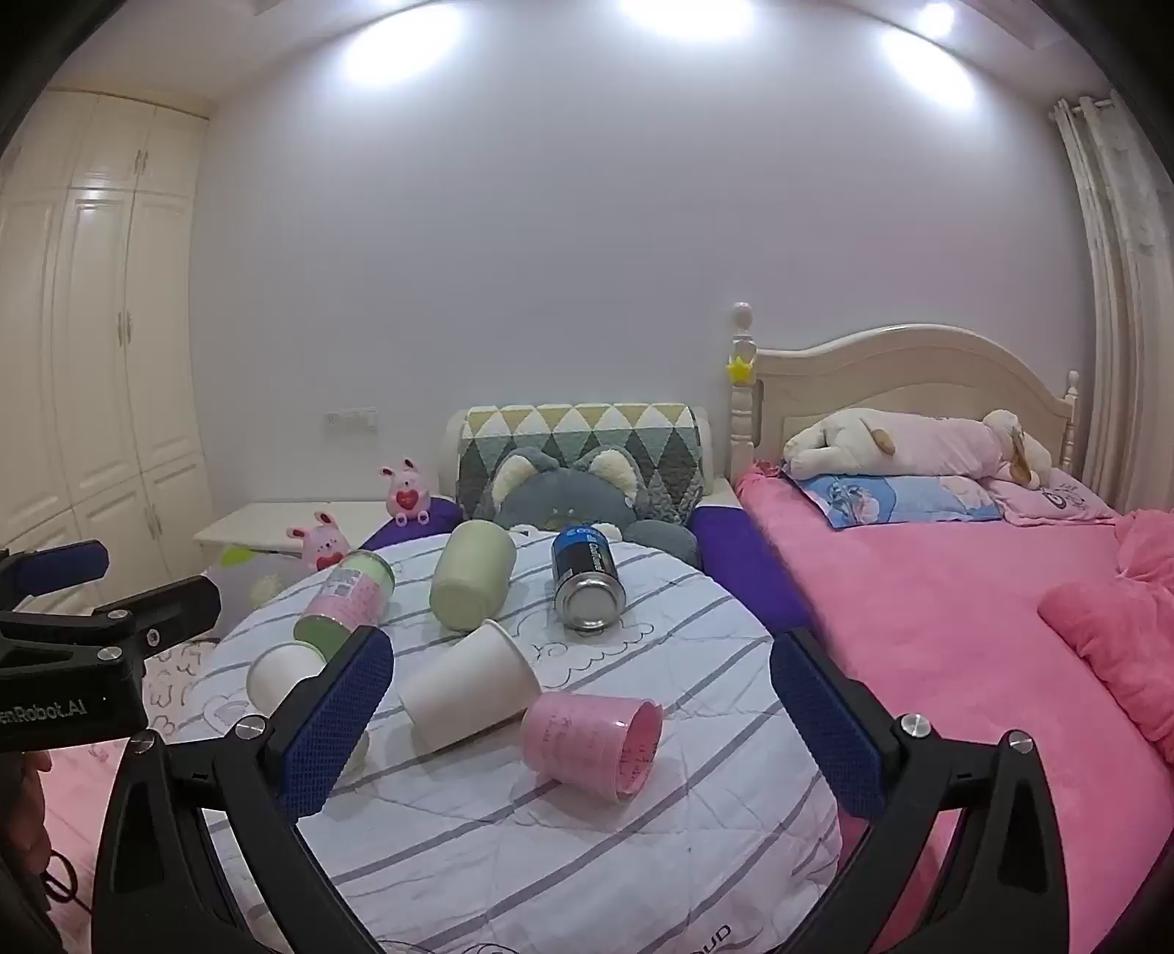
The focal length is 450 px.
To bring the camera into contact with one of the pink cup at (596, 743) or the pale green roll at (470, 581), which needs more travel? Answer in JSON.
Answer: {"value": "the pale green roll"}
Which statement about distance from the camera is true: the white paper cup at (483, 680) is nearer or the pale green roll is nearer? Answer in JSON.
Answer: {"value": "the white paper cup is nearer"}
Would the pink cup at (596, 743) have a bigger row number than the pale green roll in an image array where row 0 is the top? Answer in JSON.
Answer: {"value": "yes"}
